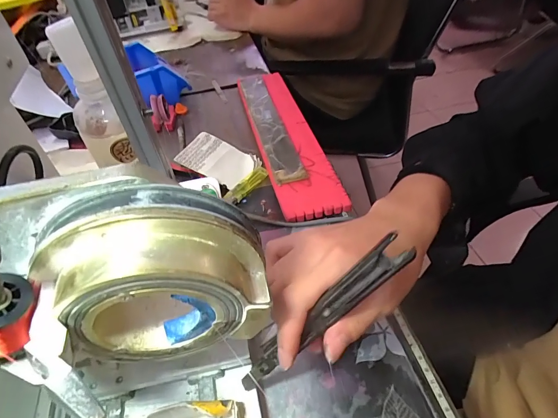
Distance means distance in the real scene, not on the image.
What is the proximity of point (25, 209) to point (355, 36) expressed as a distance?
716mm

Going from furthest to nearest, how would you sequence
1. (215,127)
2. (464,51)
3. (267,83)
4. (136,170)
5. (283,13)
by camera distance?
(464,51)
(283,13)
(267,83)
(215,127)
(136,170)

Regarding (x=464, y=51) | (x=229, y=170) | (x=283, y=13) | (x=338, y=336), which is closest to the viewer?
(x=338, y=336)

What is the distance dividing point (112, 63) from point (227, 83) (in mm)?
374

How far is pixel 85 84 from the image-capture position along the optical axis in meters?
0.332

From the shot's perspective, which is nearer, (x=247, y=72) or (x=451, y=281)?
(x=451, y=281)

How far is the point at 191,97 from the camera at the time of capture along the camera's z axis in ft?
1.912

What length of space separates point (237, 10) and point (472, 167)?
0.593 metres

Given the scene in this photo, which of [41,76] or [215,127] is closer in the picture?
[215,127]

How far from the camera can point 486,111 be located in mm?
365

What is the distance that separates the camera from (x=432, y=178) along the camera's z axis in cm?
31.4

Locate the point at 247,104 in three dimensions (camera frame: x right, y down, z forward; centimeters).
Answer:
(-5.2, -17.1, 54.7)

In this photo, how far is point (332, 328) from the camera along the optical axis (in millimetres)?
210

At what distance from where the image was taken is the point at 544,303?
0.313 meters

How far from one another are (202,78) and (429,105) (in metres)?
1.386

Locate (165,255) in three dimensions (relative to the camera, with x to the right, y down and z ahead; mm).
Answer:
(-49, 20, 144)

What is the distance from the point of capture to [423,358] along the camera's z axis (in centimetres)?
30.1

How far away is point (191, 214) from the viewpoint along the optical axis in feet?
0.494

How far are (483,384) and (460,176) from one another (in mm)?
234

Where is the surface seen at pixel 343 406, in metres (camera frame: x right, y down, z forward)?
(0.051, 0.159, 0.277)

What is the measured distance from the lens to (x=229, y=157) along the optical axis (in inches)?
18.53

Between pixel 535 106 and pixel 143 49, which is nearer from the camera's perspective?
pixel 535 106

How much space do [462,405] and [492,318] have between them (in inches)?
5.18
